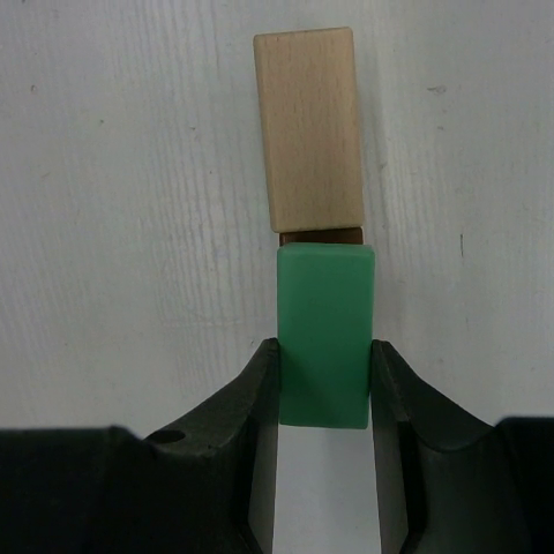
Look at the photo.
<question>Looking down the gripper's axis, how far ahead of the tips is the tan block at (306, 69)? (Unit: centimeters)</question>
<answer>~5.1 cm</answer>
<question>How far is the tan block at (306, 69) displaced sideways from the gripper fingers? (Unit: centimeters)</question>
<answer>0.7 cm to the left</answer>
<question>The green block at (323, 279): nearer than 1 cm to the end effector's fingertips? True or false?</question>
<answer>false</answer>
